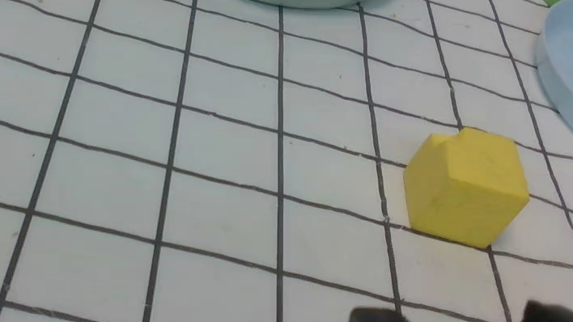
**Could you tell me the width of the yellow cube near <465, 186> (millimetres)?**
52

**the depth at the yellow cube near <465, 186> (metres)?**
0.296

